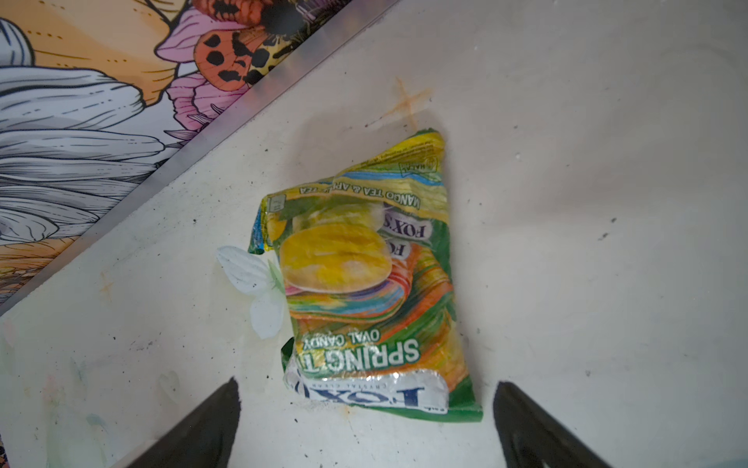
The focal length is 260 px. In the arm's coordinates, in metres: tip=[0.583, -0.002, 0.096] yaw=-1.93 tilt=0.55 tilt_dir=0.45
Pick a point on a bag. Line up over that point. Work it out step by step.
Bag: pixel (354, 229)
Spot straight below the gripper: (390, 357)
Gap right in the image ≈ -0.019 m
Gap up in the image ≈ 0.055 m
Image right, in the arm's axes = (cos(yaw), sin(yaw)) = (cos(-1.93), sin(-1.93)) = (-0.352, -0.936)
Image up, in the arm's axes = (-sin(yaw), cos(yaw)) = (0.936, -0.352)
Move = gap right * image right + gap up * image up = -0.019 * (-0.352, -0.936) + 0.055 * (0.936, -0.352) = (0.058, -0.002) m
New position = tip + move = (0.583, -0.002) + (0.058, -0.002) = (0.641, -0.004) m
Length of the move = sqrt(0.058^2 + (-0.002)^2) = 0.058 m
Lined up already (within 0.02 m)? 0.058 >= 0.02, so no
